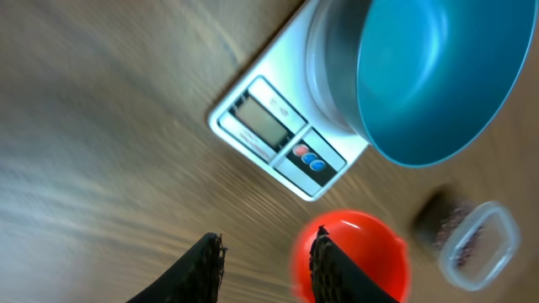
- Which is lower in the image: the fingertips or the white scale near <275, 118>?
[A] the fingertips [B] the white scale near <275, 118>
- A
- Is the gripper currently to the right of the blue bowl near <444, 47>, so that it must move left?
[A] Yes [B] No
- B
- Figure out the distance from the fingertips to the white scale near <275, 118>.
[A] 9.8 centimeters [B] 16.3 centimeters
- B
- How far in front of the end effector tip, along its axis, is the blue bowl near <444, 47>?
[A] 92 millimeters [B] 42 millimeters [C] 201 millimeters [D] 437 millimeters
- C
